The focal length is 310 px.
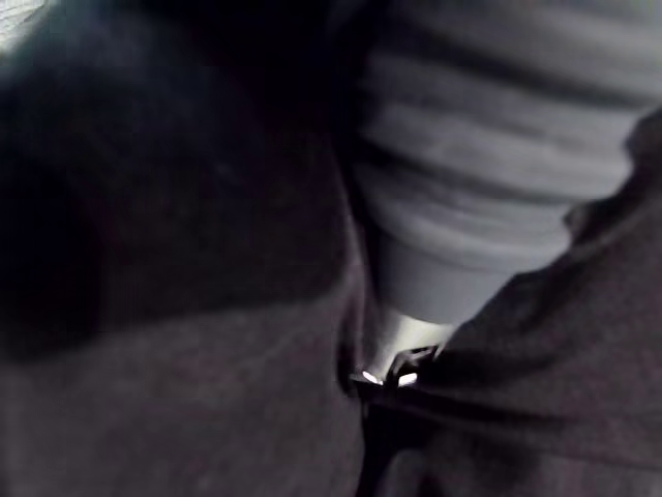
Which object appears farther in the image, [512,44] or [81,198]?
[81,198]

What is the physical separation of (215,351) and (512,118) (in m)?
0.060

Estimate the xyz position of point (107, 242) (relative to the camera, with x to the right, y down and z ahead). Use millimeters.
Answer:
(-50, -4, 67)

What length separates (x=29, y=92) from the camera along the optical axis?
0.071 metres

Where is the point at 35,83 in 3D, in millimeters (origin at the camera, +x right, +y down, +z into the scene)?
(-71, -41, 72)

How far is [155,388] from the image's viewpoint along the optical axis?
0.155 feet

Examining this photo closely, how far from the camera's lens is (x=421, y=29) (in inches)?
1.76

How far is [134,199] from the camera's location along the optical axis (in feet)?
0.167

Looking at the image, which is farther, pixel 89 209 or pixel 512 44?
pixel 89 209

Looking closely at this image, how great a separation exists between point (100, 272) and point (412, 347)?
0.070 metres

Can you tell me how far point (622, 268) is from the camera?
0.244ft

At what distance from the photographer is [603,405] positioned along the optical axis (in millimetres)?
80

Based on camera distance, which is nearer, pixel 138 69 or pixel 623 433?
pixel 138 69

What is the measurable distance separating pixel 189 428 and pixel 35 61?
0.078 meters

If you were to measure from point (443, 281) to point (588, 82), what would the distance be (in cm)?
3.8

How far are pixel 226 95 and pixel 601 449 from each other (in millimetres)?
124

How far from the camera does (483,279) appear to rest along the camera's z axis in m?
0.063

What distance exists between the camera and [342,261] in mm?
68

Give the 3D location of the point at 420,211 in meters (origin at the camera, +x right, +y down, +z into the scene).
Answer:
(0.015, -0.009, 0.058)

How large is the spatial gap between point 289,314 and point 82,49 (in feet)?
0.191

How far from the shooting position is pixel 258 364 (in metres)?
0.057
